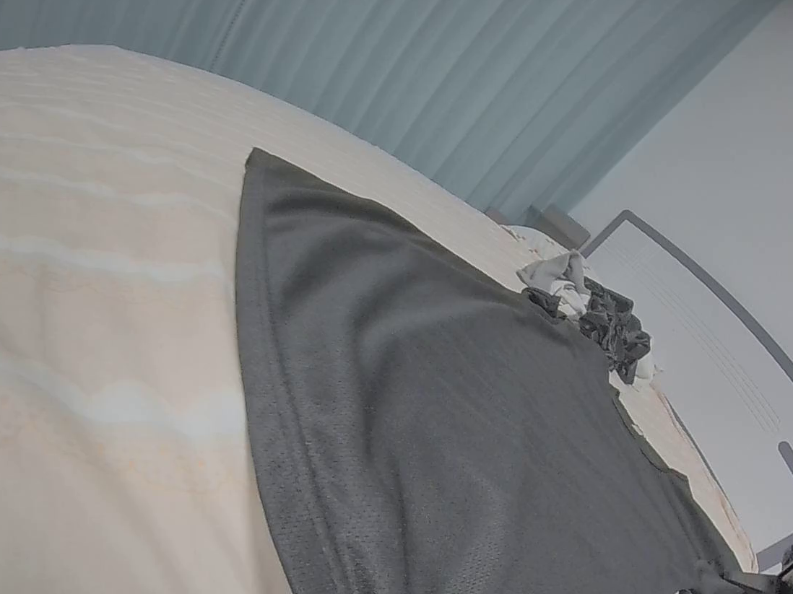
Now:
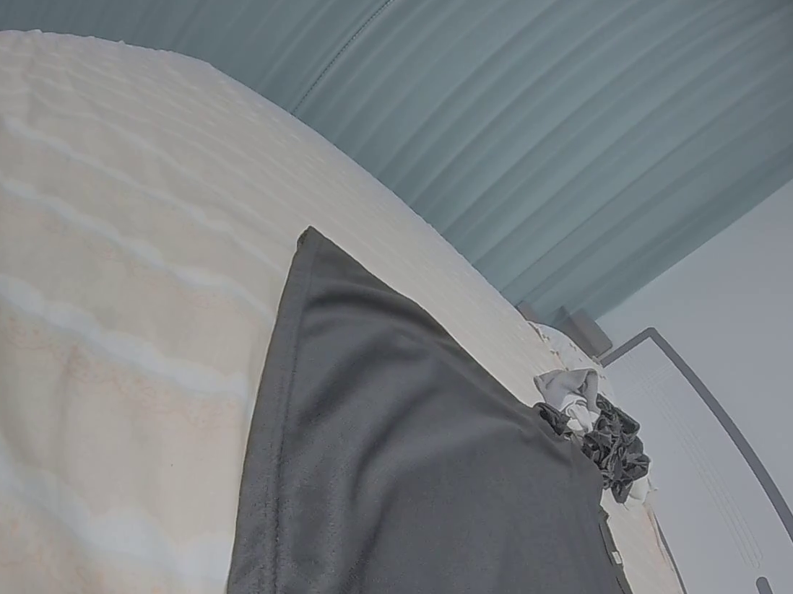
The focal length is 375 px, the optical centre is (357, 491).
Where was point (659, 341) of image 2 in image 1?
[636, 222]
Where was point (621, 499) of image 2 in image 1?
[628, 380]
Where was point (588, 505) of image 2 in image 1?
[598, 382]
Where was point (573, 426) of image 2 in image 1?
[566, 310]
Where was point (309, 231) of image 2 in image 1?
[254, 152]
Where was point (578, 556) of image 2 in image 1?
[597, 421]
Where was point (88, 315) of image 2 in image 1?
[53, 241]
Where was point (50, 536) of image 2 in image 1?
[44, 414]
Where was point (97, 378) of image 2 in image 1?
[72, 285]
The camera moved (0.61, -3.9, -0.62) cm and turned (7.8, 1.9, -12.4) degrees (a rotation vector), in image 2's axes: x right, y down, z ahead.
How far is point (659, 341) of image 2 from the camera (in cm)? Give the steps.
Match in image 1: (636, 222)
Lens distortion: too large to triangulate
Depth by eye ≈ 138.7 cm
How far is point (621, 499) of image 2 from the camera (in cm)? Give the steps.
Match in image 1: (628, 380)
Lens distortion: too large to triangulate
Depth by eye ≈ 80.9 cm
